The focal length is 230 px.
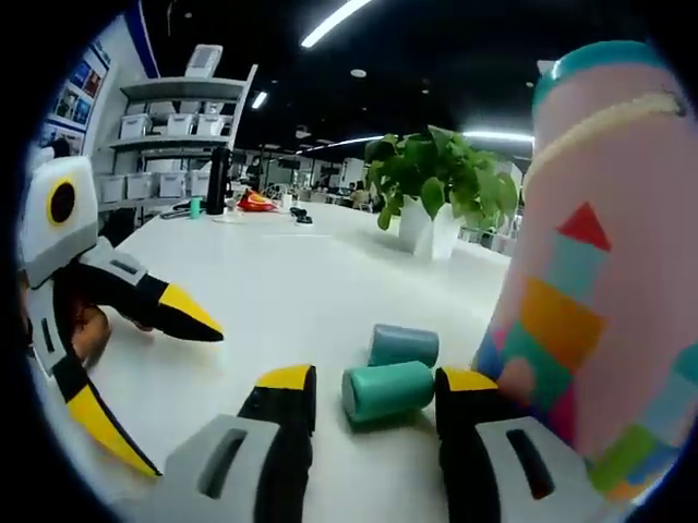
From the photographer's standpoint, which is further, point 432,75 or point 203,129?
point 432,75

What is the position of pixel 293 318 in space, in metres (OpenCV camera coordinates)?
(-0.064, 0.046, 0.190)

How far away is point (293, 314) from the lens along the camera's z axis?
0.197m

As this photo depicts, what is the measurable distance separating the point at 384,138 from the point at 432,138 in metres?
0.121

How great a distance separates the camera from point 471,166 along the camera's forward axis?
0.413 m

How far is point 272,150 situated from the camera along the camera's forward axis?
5.236 meters

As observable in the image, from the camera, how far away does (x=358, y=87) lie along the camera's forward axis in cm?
284.9

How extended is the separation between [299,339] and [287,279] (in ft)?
0.381

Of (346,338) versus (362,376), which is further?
(346,338)

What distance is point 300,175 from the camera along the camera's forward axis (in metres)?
5.733

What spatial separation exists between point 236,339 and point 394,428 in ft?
0.411

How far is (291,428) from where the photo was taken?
5.4 centimetres

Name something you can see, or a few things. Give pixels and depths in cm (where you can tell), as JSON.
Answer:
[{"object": "bucket", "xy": [600, 272]}, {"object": "blue-grey cylinder", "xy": [401, 345], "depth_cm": 14.4}, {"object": "plant", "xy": [436, 196], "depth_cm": 38.0}, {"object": "green cylinder", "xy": [387, 390], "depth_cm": 10.2}]

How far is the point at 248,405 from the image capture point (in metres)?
0.060

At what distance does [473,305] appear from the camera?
285mm

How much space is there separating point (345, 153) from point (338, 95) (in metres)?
2.387

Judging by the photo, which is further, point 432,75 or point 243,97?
point 432,75

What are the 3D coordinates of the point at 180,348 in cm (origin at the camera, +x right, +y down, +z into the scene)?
(-13.3, 5.9, 11.5)
